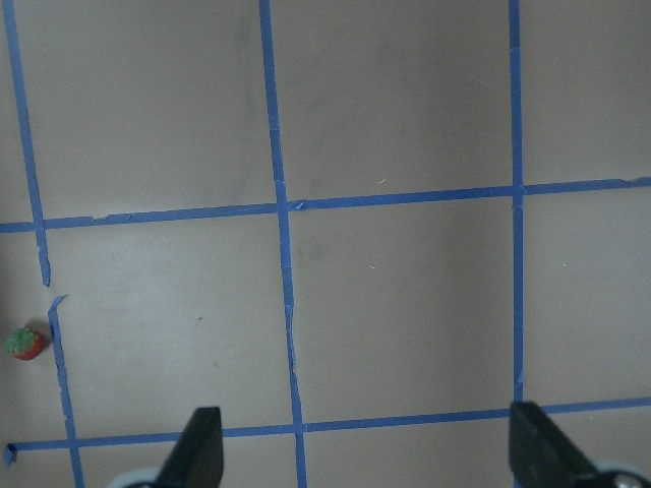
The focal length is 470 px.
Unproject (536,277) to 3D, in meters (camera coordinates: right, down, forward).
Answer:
(0.216, 0.032, 0.485)

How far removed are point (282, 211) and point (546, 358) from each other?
318 millimetres

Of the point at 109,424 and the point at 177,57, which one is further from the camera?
the point at 109,424

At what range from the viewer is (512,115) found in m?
0.46

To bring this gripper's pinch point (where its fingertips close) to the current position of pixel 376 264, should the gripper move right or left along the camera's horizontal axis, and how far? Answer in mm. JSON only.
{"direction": "right", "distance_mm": 39}

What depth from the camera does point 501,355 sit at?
49.7 centimetres

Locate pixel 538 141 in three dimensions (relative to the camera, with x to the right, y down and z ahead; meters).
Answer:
(0.209, -0.103, 0.465)

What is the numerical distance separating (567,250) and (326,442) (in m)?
0.32

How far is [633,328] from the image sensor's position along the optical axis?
49.5 centimetres

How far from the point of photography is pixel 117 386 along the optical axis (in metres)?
0.50

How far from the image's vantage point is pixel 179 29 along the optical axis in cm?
44.5

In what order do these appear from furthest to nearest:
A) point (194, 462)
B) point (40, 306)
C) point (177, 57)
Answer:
point (40, 306) > point (177, 57) > point (194, 462)

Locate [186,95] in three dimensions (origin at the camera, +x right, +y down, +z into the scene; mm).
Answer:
(-135, -145, 454)

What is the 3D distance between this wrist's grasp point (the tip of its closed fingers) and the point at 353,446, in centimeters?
38.5

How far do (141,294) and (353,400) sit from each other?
0.808ft

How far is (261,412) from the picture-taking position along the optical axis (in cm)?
50.3

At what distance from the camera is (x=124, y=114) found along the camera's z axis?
0.46m

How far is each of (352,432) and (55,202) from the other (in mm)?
386

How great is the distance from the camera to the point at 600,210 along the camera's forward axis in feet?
1.56

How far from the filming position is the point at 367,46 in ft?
1.47

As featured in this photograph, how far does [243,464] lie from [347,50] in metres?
0.44

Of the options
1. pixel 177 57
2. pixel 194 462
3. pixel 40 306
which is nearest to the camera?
pixel 194 462

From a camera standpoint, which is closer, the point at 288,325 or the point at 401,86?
the point at 401,86

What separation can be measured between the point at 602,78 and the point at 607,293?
0.22 m

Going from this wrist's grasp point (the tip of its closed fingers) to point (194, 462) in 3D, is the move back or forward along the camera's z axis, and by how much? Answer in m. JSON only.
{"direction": "back", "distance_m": 0.044}

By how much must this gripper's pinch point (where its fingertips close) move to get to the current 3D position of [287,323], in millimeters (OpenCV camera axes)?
(-53, 23, 328)

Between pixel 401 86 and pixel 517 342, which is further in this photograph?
pixel 517 342
